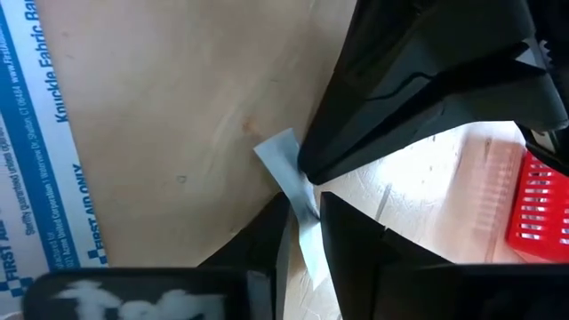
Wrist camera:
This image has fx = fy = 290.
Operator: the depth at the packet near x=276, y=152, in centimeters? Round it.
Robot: Approximately 11 cm
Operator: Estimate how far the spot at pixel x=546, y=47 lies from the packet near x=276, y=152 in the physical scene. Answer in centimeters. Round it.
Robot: Approximately 8 cm
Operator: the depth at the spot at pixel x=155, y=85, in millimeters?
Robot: Approximately 85 mm
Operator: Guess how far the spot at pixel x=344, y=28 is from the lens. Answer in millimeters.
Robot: Approximately 127 mm
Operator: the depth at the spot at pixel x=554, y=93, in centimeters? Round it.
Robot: Approximately 8 cm
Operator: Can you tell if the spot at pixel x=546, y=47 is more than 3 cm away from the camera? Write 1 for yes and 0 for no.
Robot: 1
